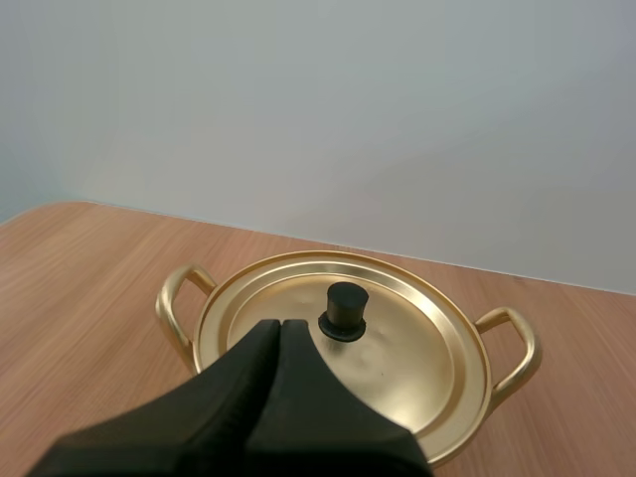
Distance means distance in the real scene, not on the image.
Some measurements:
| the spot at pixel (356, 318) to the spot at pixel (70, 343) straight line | 21.6cm |
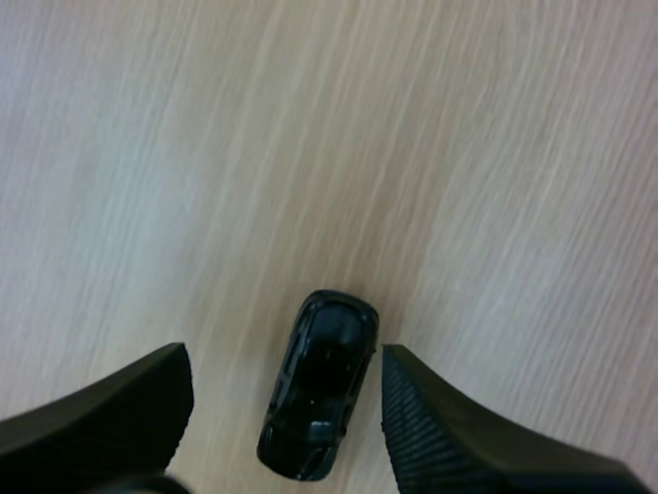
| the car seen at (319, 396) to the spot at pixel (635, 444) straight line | 12.1cm |
